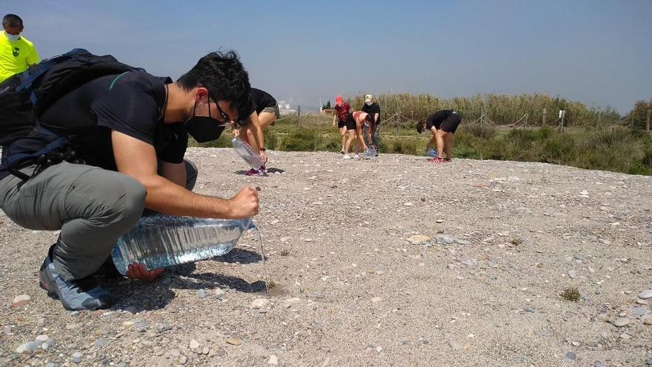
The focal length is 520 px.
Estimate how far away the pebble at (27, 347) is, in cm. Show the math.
Edges: (16, 351), (42, 342)
Physical span ≈ 12.5 cm
Apparent span = √((42 - 16)² + (351 - 342)²) = 28 px
Distance = focal length · physical span / apparent span = 520 · 12.5 / 28 = 232.1 cm
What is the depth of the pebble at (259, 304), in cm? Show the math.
Edges: (250, 303), (269, 303)
Physical span ≈ 10.4 cm
Apparent span = 269 - 250 = 19 px
Distance = focal length · physical span / apparent span = 520 · 10.4 / 19 = 284.6 cm
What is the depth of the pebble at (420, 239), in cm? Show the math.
Edges: (407, 240), (430, 238)
Physical span ≈ 20.0 cm
Apparent span = √((430 - 407)² + (240 - 238)²) = 23 px
Distance = focal length · physical span / apparent span = 520 · 20.0 / 23 = 452.2 cm
